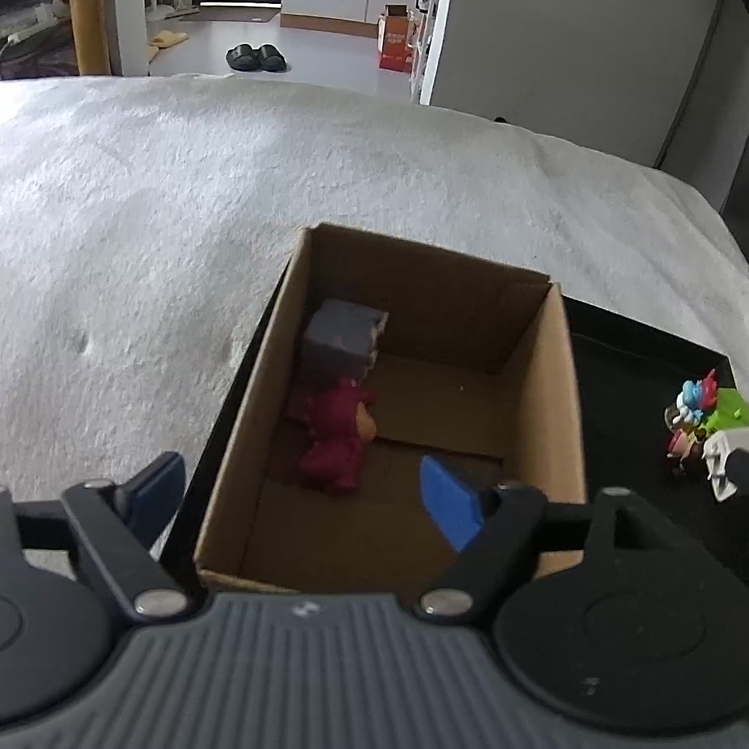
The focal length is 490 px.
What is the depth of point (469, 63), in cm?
134.0
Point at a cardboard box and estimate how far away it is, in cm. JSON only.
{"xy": [472, 378], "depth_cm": 31.6}
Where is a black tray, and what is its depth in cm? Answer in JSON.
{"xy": [633, 369], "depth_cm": 34.2}
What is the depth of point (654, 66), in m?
1.118
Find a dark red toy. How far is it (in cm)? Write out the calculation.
Location: (341, 426)
Edge pixels: (331, 493), (347, 378)
Size in the image = √((347 - 331)² + (493 - 378)²) = 116 px
Real size ≈ 6.5 cm
Distance from the camera = focal length × real size / size in the image = 490 × 6.5 / 116 = 27.5 cm
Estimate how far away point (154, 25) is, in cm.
233.0
